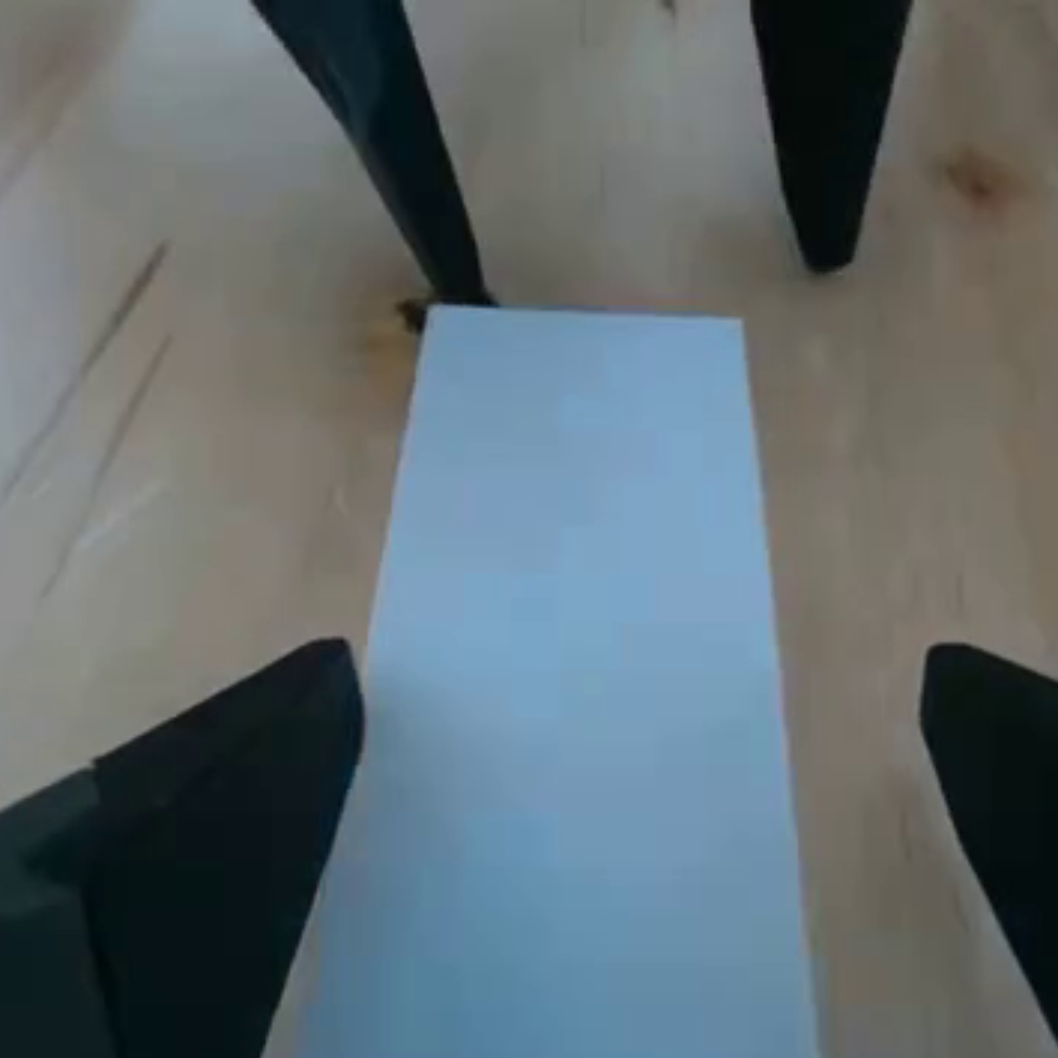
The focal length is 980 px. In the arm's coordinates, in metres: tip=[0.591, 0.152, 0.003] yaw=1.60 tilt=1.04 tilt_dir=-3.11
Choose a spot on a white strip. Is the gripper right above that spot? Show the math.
White strip: pixel (554, 936)
Where the gripper would land: (645, 748)
Gap right in the image: about -0.011 m
Gap up in the image: about -0.022 m
Image right, in the arm's axes = (cos(yaw), sin(yaw)) = (cos(1.60), sin(1.60)) = (-0.029, 1.000)
Image up, in the arm's axes = (-sin(yaw), cos(yaw)) = (-1.000, -0.029)
Move = gap right * image right + gap up * image up = -0.011 * (-0.029, 1.000) + (-0.022) * (-1.000, -0.029) = (0.022, -0.010) m
Goal = tip + move = (0.591, 0.152) + (0.022, -0.010) = (0.613, 0.142) m
Length of the move = sqrt(0.022^2 + (-0.010)^2) = 0.024 m
Lined up (within 0.02 m)? 0.024 >= 0.02, so no
